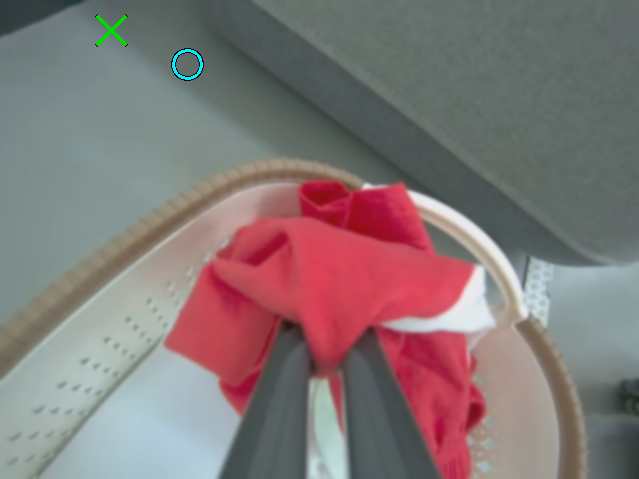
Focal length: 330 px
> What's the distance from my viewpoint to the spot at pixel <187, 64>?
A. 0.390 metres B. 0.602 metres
A.
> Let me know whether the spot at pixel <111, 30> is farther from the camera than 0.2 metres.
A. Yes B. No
A.
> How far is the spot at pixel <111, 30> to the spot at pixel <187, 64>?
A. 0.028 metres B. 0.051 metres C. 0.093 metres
C.
